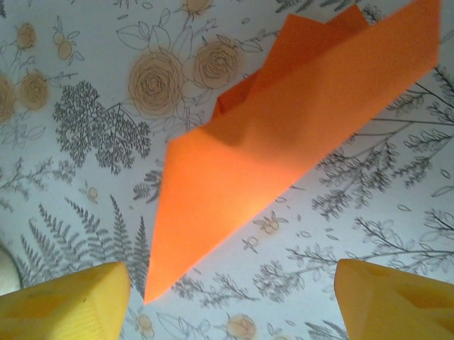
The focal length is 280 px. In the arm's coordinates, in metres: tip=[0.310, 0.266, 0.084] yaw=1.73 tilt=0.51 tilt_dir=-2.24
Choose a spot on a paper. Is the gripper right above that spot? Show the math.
Paper: pixel (252, 152)
Where the gripper would land: (273, 223)
Gap right in the picture ≈ 0.000 m
Gap up in the picture ≈ 0.040 m
Picture right, in the arm's axes = (cos(yaw), sin(yaw)) = (cos(1.73), sin(1.73)) = (-0.159, 0.987)
Picture up, in the arm's axes = (-sin(yaw), cos(yaw)) = (-0.987, -0.159)
Move = gap right × picture right + gap up × picture up = 0.000 × (-0.159, 0.987) + 0.040 × (-0.987, -0.159) = (-0.039, -0.006) m
Target = tip + move = (0.310, 0.266) + (-0.039, -0.006) = (0.271, 0.260) m
Length of the move = √((-0.039)² + (-0.006)²) = 0.039 m
Lined up (within 0.02 m)? 0.039 ≥ 0.02, so no
